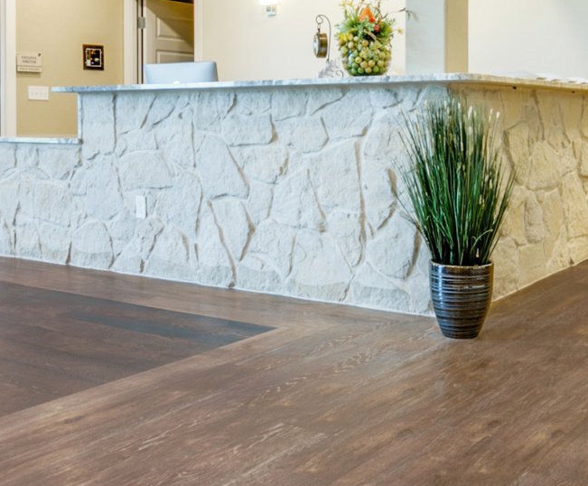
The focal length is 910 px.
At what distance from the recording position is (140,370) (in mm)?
2822

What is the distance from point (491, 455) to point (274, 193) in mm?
2203

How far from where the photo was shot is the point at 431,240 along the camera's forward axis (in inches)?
132

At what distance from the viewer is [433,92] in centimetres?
363

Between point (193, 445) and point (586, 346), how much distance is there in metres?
1.62

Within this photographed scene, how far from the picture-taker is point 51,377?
2.74m

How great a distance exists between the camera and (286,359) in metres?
2.99

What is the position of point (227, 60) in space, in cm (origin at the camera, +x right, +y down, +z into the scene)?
(-62, -167, 831)

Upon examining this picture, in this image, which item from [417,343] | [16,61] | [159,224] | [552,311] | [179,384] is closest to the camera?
[179,384]

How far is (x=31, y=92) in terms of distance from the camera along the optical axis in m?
7.81

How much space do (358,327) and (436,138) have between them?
30.4 inches

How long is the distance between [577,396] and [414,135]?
1397 millimetres

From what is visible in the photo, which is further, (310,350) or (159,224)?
(159,224)

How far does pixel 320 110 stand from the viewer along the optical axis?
3.96 metres

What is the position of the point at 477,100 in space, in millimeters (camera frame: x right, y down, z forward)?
(752, -586, 3783)

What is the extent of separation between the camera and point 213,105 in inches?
170

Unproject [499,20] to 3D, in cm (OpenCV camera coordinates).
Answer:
(145, -157, 648)

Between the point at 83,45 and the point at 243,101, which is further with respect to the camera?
the point at 83,45

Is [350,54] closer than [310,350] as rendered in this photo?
No

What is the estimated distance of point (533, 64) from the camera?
635 cm

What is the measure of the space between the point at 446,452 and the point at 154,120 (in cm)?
286

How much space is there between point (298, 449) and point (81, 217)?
3.06 m

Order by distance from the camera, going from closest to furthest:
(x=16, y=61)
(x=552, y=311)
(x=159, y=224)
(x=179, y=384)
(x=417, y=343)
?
(x=179, y=384), (x=417, y=343), (x=552, y=311), (x=159, y=224), (x=16, y=61)
